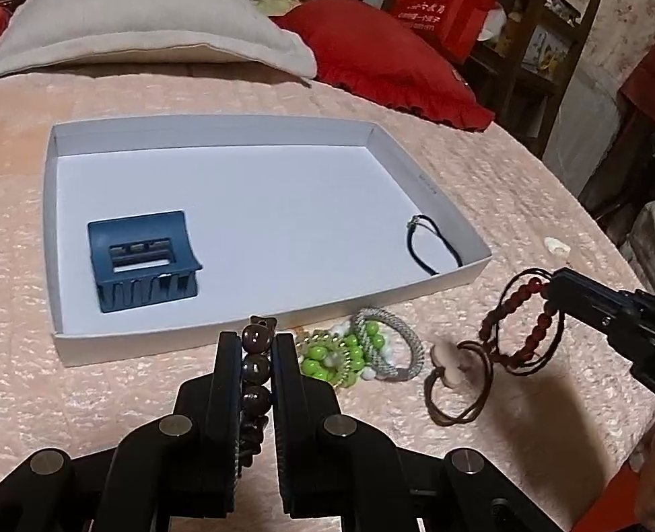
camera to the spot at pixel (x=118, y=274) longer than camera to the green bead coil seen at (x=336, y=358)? no
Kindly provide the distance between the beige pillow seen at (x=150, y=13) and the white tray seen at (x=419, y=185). 36.3 centimeters
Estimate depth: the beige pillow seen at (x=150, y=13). 38.6 centimeters
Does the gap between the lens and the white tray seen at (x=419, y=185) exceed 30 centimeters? yes
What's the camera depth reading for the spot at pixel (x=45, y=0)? 34.3 centimeters
